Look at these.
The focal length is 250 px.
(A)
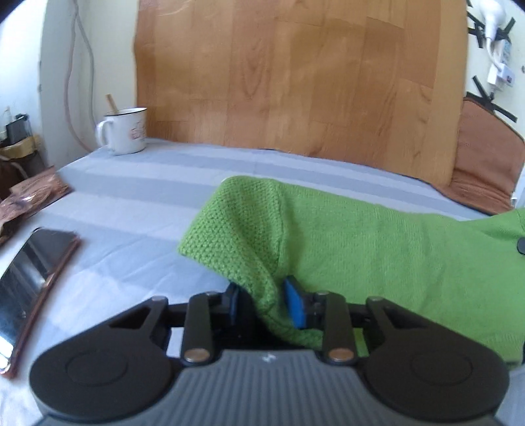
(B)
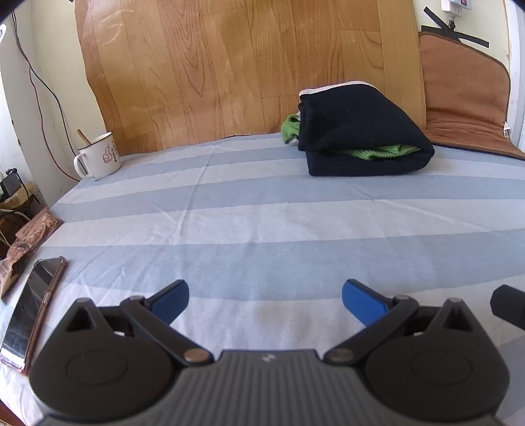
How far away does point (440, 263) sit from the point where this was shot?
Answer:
Around 17.2cm.
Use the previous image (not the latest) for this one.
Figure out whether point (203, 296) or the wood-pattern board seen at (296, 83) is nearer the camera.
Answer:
I'd say point (203, 296).
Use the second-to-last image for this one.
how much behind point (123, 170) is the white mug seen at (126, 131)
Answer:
The white mug seen at (126, 131) sits 5.8cm further back.
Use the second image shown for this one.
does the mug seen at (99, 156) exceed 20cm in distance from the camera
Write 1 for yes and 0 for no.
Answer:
1
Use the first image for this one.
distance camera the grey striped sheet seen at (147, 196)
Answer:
It's about 27.2cm away.
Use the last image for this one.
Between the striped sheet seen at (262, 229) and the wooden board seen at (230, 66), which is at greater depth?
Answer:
The wooden board sits farther back.
